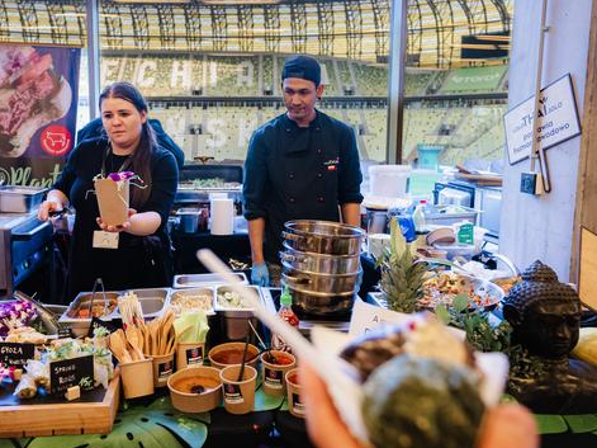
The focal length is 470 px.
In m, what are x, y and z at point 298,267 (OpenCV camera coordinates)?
(0.00, 0.15, 1.71)

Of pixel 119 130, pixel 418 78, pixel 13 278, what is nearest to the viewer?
pixel 119 130

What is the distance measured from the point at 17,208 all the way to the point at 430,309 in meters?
3.19

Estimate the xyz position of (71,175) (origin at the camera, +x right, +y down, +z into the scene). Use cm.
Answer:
(-133, -29, 275)

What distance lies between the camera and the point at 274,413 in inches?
53.1

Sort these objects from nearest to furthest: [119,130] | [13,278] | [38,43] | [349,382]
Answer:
[349,382] < [119,130] < [13,278] < [38,43]

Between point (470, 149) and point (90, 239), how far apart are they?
450cm

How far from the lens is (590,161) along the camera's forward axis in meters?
2.41

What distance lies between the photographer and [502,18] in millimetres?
4920

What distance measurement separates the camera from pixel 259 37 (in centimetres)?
533

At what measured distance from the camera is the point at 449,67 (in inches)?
203

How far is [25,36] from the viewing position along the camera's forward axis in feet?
15.8

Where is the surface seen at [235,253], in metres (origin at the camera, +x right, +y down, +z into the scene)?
(-0.54, 0.25, 4.03)

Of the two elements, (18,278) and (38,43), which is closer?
(18,278)

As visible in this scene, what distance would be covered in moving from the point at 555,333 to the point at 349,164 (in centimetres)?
176

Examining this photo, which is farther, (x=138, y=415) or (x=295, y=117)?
(x=295, y=117)

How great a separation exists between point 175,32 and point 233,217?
8.16ft

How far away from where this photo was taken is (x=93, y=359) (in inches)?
52.1

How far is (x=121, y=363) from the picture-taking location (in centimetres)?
135

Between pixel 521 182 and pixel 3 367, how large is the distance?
2.74 meters

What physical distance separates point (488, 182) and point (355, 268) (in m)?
3.22

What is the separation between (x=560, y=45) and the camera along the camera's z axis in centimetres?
254

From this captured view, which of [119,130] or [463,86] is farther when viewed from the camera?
[463,86]
